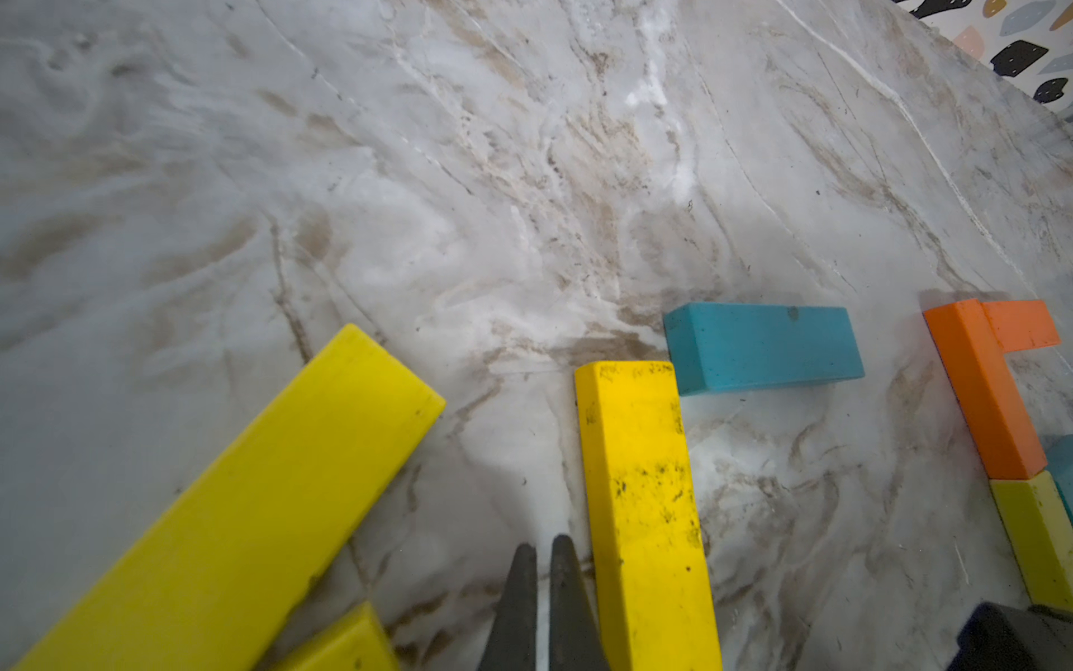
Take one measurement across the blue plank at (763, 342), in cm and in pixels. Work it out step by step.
Actual span ≈ 3.0 cm
Endpoints: (760, 305), (767, 388)
Apparent span = √((767 - 760)² + (388 - 305)²) = 83 px
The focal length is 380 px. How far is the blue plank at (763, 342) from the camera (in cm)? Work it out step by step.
Depth = focal length · actual span / apparent span = 380 · 3.0 / 83 = 13.7 cm
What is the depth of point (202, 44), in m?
0.105
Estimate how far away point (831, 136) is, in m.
0.225
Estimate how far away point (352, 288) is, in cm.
10.4
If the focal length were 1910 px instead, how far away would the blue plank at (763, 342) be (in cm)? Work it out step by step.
Depth = focal length · actual span / apparent span = 1910 · 3.0 / 83 = 69.0 cm
